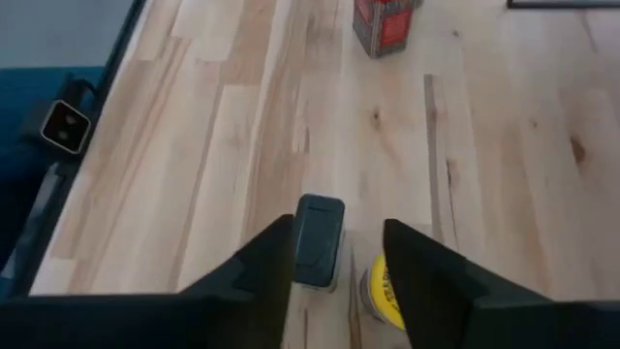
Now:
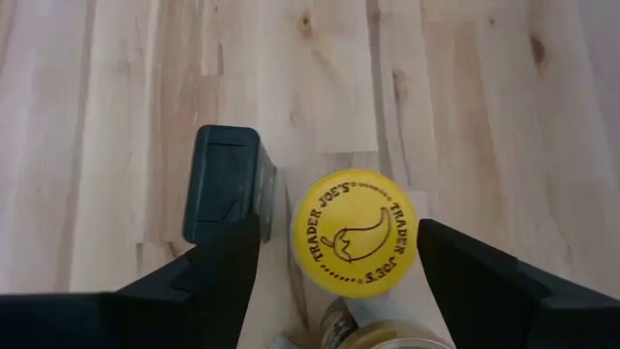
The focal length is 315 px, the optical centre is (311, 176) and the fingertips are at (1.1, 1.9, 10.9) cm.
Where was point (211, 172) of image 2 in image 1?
[308, 229]
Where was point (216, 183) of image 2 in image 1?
[311, 238]
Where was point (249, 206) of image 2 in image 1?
[334, 257]
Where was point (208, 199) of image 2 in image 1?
[305, 248]
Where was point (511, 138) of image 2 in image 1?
[555, 226]
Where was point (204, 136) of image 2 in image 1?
[305, 202]
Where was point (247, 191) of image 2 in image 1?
[333, 246]
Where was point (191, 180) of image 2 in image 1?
[293, 233]
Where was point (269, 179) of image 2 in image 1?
[342, 239]
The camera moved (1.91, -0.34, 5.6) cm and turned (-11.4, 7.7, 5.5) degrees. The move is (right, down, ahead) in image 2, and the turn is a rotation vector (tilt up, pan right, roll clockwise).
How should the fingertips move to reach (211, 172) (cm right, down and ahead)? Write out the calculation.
In image 1: (308, 229)
Lens distortion: small
Without the rotation = (308, 229) rotated by (11.4, -7.7, -5.5) degrees = (268, 168)
Disparity in x = 268 − 211 = 57 px
Pixels from centre = 268 − 311 = -43 px
Depth = (focal length × move right − pixels from centre × move ahead) ÷ disparity = (315 × 1.91 − (-43) × 5.6) ÷ 57 = (601.65 − (-240.8)) ÷ 57 = 842.45 ÷ 57 = 14.8 cm
Right of the camera = (x − centre x) × depth ÷ focal length = (211 − 311) × 14.8 ÷ 315 = -4.7 cm
Down from the camera = (y − centre y) × depth ÷ focal length = (172 − 176) × 14.8 ÷ 315 = -0.2 cm
From the fingertips = (right, down, depth) − fingertips = (-4.7, -0.2, 14.8) − (1.1, 1.9, 10.9) = (-5.8, -2.1, 3.9) cm
Is that point where the fingertips would close? no
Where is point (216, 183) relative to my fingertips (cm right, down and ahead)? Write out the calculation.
In image 1: (311, 238)
Lens distortion: small
Without the rotation = (311, 238) rotated by (11.4, -7.7, -5.5) degrees = (272, 177)
Disparity in x = 272 − 216 = 56 px
Pixels from centre = 272 − 311 = -39 px
Depth = (focal length × move right − pixels from centre × move ahead) ÷ disparity = (315 × 1.91 − (-39) × 5.6) ÷ 56 = (601.65 − (-218.4)) ÷ 56 = 820.05 ÷ 56 = 14.6 cm
Right of the camera = (x − centre x) × depth ÷ focal length = (216 − 311) × 14.6 ÷ 315 = -4.4 cm
Down from the camera = (y − centre y) × depth ÷ focal length = (183 − 176) × 14.6 ÷ 315 = 0.3 cm
From the fingertips = (right, down, depth) − fingertips = (-4.4, 0.3, 14.6) − (1.1, 1.9, 10.9) = (-5.5, -1.6, 3.7) cm
Is that point where the fingertips would close? no
